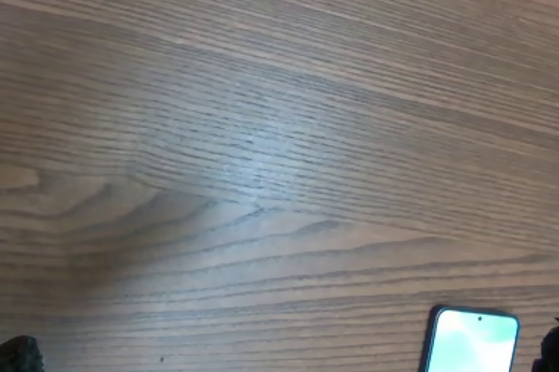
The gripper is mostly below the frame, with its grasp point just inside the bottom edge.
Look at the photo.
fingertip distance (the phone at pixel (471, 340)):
30 cm
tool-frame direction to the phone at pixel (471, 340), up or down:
down
